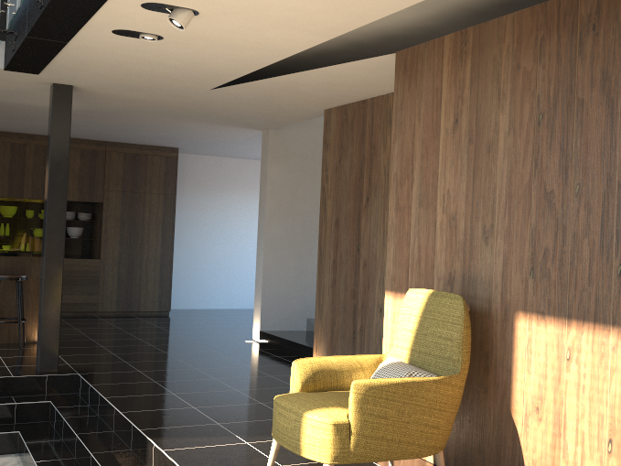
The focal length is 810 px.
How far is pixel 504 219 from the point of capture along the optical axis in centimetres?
450

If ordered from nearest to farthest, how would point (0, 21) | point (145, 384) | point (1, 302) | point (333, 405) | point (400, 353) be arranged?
1. point (333, 405)
2. point (400, 353)
3. point (0, 21)
4. point (145, 384)
5. point (1, 302)

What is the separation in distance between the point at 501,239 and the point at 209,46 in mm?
2586

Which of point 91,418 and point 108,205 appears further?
point 108,205

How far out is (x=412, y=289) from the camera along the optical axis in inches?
193

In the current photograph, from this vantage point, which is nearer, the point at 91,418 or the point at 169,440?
the point at 169,440

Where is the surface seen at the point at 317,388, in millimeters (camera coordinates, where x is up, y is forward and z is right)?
(-891, 4670, 44)

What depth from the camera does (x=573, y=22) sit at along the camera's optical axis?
4.06 m

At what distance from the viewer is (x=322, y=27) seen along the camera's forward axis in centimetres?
510

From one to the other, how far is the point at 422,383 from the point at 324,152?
14.9 ft

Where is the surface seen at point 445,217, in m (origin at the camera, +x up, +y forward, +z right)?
(0.10, 5.01, 0.84)

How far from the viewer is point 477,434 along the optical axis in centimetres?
464

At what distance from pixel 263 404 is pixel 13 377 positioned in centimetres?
242

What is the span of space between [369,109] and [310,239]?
3.20m

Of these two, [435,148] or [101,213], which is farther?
[101,213]

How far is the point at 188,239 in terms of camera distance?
1426 cm

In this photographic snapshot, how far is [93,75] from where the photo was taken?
7.19 metres

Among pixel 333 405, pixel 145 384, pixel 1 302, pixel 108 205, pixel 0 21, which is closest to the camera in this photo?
pixel 333 405

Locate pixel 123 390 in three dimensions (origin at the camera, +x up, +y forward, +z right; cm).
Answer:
(-133, 700, -158)

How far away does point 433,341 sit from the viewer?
454 centimetres

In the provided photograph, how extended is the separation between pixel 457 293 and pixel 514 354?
614 millimetres

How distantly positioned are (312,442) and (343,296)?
151 inches

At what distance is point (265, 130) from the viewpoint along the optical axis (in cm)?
1039
